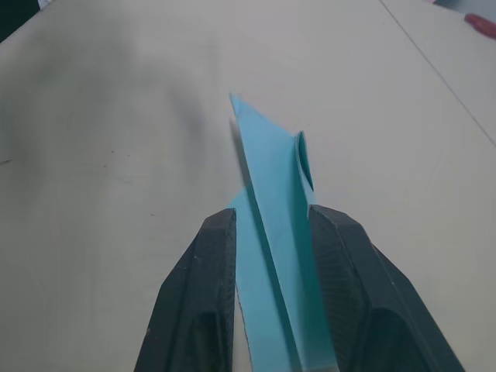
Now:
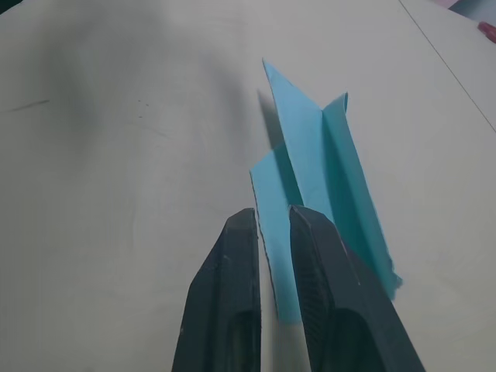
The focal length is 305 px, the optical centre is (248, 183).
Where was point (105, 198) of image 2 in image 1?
[74, 254]
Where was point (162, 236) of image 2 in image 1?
[132, 287]
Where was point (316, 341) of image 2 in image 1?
on the gripper
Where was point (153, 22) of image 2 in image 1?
[122, 62]
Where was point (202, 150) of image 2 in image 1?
[172, 191]
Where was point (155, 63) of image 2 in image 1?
[124, 105]
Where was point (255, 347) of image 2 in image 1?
on the gripper
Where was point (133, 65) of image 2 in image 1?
[102, 109]
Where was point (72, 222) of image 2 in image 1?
[41, 282]
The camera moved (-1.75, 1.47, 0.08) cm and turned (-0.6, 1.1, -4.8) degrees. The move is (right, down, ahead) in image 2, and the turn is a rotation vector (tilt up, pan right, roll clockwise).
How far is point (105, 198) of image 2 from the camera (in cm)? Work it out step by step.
Same point in image 1: (74, 254)
Lens distortion: small
With the camera's turn undone = (74, 254) rotated by (0.6, -1.1, 4.8) degrees = (61, 236)
Shift in x = 61 - 105 = -44 px
Pixels from centre = 61 - 248 = -187 px
Depth = (focal length × move right - pixels from centre × move ahead) / shift = (305 × (-1.75) - (-187) × 0.08) / (-44) = (-533.75 - (-14.96)) / (-44) = -518.79 / (-44) = 11.8 cm
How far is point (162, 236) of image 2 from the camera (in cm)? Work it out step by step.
Same point in image 1: (132, 287)
Lens distortion: small
With the camera's turn undone = (132, 287) rotated by (0.6, -1.1, 4.8) degrees = (117, 274)
Shift in x = 117 - 162 = -45 px
Pixels from centre = 117 - 248 = -131 px
Depth = (focal length × move right - pixels from centre × move ahead) / shift = (305 × (-1.75) - (-131) × 0.08) / (-45) = (-533.75 - (-10.48)) / (-45) = -523.27 / (-45) = 11.6 cm
